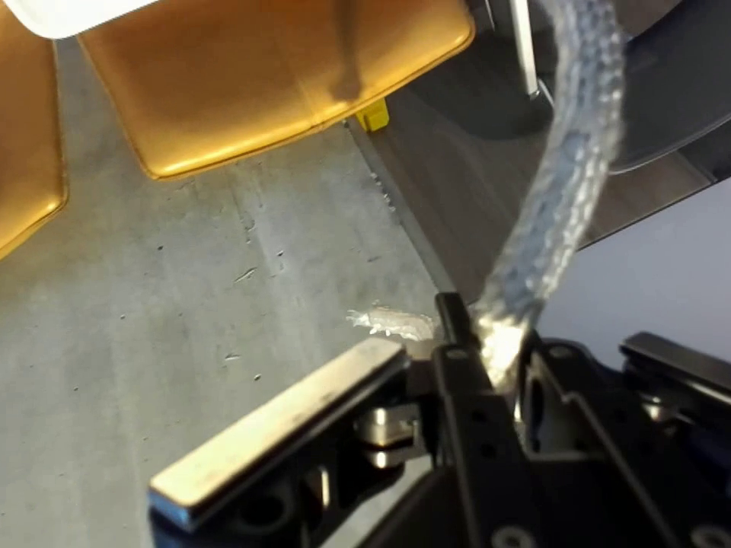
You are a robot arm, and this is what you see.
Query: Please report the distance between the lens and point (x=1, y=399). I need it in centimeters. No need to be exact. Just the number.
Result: 59
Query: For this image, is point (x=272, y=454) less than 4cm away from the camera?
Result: no
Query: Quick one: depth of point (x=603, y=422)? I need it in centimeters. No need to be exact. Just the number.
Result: 9
